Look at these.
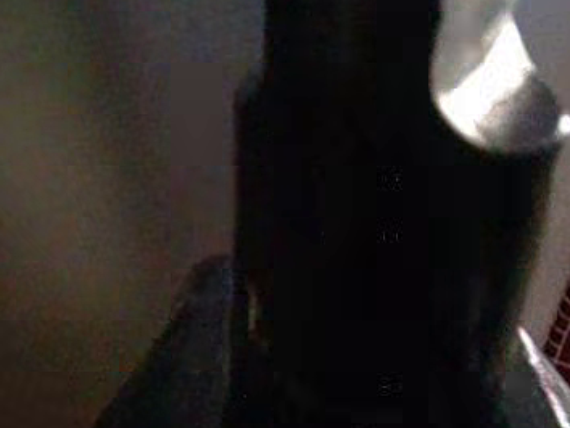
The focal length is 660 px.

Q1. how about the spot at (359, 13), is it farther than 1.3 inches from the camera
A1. Yes

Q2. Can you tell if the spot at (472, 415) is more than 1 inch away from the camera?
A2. Yes

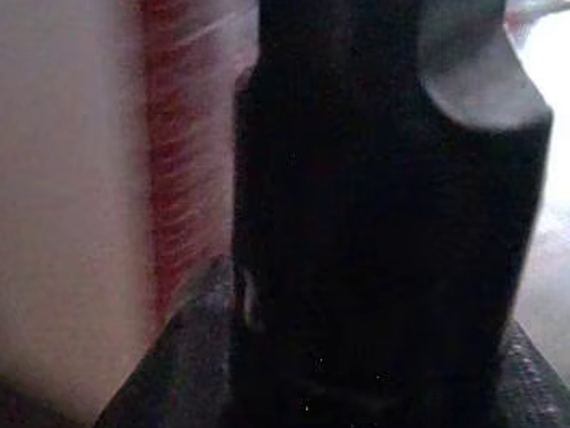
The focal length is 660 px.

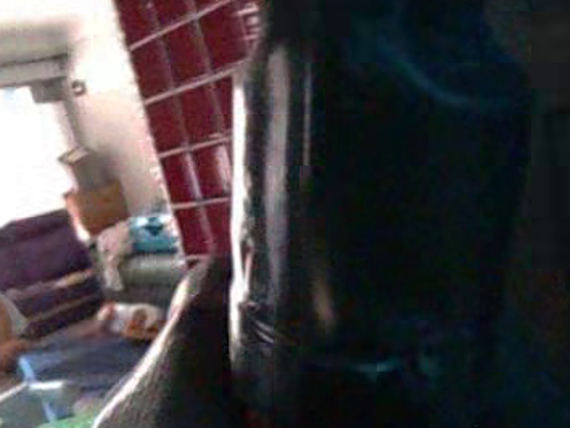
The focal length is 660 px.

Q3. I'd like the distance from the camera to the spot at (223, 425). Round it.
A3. 2 inches

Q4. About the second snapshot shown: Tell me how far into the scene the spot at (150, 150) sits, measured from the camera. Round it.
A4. 25 inches

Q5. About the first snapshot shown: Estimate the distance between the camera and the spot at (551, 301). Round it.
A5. 24 inches

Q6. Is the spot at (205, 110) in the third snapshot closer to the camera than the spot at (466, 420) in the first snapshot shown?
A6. No

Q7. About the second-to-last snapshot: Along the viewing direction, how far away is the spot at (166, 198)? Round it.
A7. 28 inches

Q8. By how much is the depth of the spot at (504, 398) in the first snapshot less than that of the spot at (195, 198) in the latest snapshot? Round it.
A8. 19 inches

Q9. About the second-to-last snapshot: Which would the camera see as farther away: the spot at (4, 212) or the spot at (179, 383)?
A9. The spot at (4, 212)

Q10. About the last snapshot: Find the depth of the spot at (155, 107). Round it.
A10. 21 inches

